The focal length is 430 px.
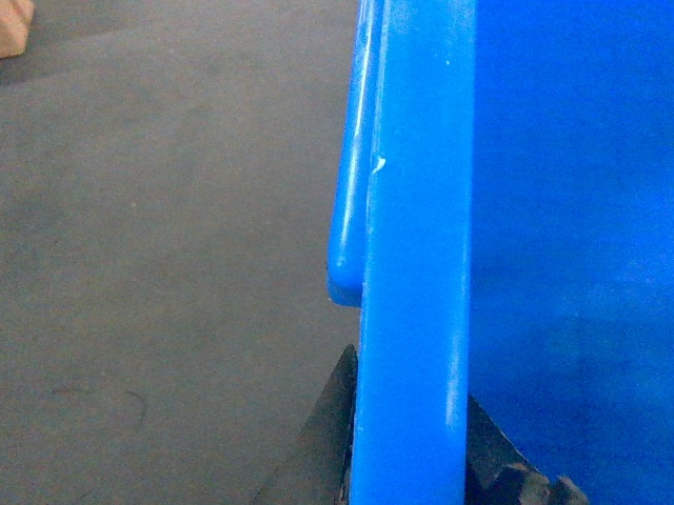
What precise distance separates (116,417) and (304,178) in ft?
1.088

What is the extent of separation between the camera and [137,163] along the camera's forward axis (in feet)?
1.844

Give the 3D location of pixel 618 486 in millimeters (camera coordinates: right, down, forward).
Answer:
(127, 105, 200)

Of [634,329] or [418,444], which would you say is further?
[634,329]

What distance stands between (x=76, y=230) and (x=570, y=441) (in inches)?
20.71

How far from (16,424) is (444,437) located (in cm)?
43.6

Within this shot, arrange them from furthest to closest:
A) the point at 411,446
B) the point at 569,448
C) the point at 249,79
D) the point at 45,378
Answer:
the point at 249,79, the point at 45,378, the point at 569,448, the point at 411,446

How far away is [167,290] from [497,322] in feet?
1.128

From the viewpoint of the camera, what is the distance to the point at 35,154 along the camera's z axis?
57.2 cm

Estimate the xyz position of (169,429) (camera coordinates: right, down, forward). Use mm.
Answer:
(-151, 141, 360)

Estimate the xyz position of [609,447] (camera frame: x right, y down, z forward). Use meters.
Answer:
(0.121, 0.086, 0.198)

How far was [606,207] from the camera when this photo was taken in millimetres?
231

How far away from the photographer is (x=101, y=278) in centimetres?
45.4

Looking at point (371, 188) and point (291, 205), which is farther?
point (291, 205)

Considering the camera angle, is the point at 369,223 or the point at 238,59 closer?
the point at 369,223

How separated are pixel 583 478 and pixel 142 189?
0.533 m

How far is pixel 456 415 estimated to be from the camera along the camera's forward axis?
0.064 meters

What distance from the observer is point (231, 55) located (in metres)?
0.703

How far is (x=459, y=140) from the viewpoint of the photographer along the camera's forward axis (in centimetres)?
6.9

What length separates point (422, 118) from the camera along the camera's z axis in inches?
2.71

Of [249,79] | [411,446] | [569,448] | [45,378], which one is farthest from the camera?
[249,79]

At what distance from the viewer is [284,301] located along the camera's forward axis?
1.423 ft

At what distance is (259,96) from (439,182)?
25.18 inches
